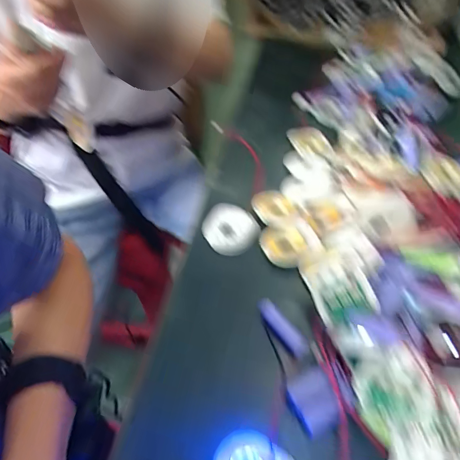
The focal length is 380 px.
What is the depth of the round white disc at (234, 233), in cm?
41.4
